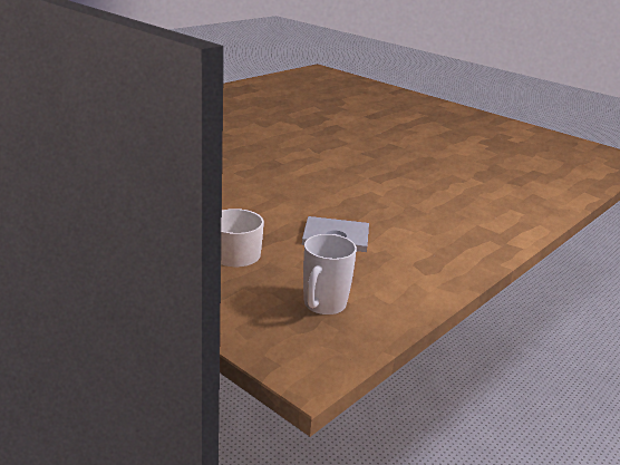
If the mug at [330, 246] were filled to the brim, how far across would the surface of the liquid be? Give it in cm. 6.8 centimeters.
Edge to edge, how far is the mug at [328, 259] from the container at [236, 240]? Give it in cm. 11.1 centimeters.
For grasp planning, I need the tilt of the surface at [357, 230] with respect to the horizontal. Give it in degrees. 0 deg.
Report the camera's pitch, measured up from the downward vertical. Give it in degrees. 63 deg.
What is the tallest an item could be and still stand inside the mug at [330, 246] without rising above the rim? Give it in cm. 9.0 centimeters.
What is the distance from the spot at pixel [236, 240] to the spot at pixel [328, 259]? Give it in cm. 18.4 centimeters.
